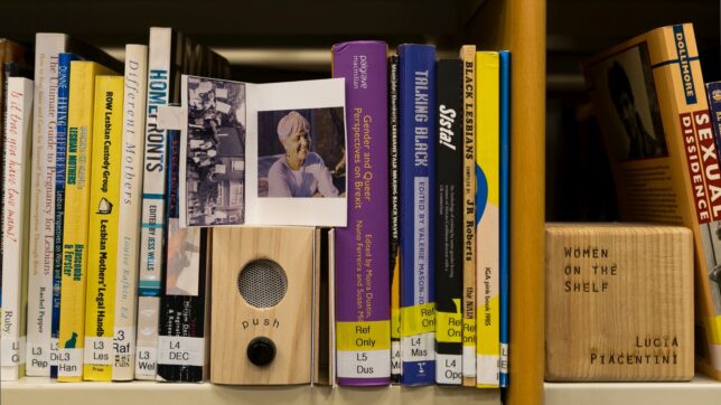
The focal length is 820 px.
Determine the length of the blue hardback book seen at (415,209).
approx. 215 millimetres
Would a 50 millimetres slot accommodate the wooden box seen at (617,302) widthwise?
no
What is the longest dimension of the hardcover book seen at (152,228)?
approx. 220 millimetres
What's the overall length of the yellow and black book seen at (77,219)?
approx. 205 millimetres
